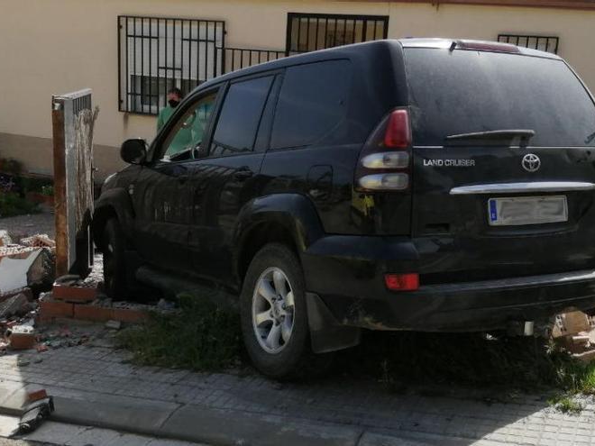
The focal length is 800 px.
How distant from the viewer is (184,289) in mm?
5732

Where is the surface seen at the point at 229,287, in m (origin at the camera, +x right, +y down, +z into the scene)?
(-0.45, 0.43, 5.32)

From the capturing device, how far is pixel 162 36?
12.1 metres

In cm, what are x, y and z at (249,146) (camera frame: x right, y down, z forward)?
(-30, -48, 506)

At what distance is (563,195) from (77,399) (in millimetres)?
3007

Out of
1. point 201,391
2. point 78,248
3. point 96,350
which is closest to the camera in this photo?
point 201,391

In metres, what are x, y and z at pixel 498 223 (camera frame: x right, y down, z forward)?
(1.02, 0.00, 4.06)

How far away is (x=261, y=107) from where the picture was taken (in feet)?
16.7

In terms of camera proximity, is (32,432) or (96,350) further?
(96,350)

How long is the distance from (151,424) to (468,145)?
7.40 ft

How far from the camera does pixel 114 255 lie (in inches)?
256

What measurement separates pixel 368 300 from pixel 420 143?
0.81 meters

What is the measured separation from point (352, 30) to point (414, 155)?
804 centimetres

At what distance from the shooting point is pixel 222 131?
543 centimetres

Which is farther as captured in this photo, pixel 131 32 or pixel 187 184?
pixel 131 32

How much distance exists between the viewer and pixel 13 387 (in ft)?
16.4

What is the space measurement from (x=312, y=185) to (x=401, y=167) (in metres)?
0.59

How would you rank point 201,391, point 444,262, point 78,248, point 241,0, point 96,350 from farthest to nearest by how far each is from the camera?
1. point 241,0
2. point 78,248
3. point 96,350
4. point 201,391
5. point 444,262

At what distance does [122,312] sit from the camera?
19.7 ft

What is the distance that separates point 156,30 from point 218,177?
745 cm

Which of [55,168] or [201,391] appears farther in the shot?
[55,168]

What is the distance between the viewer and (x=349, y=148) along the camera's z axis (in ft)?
13.4

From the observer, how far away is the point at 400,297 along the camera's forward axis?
387cm
